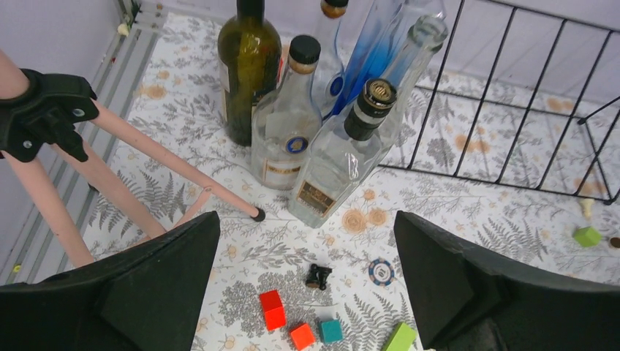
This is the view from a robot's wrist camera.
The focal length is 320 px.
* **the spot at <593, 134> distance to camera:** 0.693 meters
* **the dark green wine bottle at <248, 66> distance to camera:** 0.355 meters
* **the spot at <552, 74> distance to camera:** 0.698 meters
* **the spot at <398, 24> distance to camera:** 0.318 meters
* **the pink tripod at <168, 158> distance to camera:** 0.266 meters
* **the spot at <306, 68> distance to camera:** 0.294 meters
